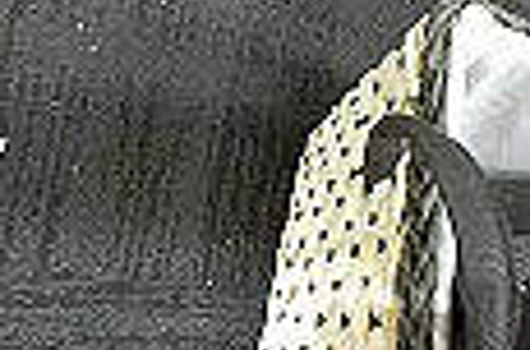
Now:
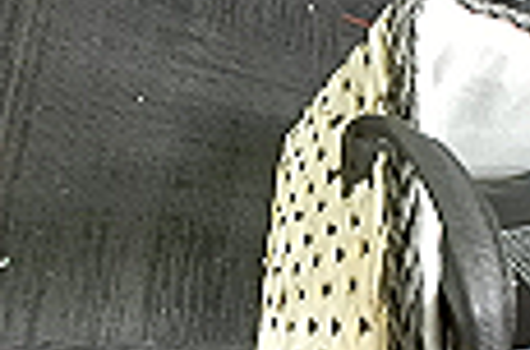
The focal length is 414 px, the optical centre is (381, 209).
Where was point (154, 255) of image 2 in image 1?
[220, 160]
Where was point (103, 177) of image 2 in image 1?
[150, 33]
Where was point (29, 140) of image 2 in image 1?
out of view
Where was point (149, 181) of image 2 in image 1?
[216, 50]
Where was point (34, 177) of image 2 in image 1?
[47, 18]
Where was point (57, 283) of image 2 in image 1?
[81, 186]
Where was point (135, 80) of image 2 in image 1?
out of view
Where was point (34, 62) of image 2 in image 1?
out of view
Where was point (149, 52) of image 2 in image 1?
out of view
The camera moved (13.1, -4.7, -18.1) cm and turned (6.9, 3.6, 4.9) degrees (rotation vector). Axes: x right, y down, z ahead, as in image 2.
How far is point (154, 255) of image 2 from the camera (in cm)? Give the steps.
Match in image 1: (220, 160)
Lens distortion: small
With the camera's turn undone = (220, 160) rotated by (-6.9, -3.6, -4.9) degrees = (189, 225)
Disparity in x = 189 - 154 = 35 px
Pixels from centre = 189 - 381 = -192 px
Depth = (focal length * move right - pixels from centre * move ahead) / disparity = (414 * 13.1 - (-192) * (-18.1)) / 35 = (5423.4 - 3475.2) / 35 = 1948.2 / 35 = 55.7 cm
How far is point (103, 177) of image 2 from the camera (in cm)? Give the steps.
Match in image 1: (150, 33)
Lens distortion: small
With the camera's turn undone = (150, 33) rotated by (-6.9, -3.6, -4.9) degrees = (113, 105)
Disparity in y = 105 - 177 = -72 px
Pixels from centre = 105 - 209 = -104 px
Depth = (focal length * move down - pixels from centre * move ahead) / disparity = (414 * (-4.7) - (-104) * (-18.1)) / (-72) = (-1945.8 - 1882.4) / (-72) = -3828.2 / (-72) = 53.2 cm
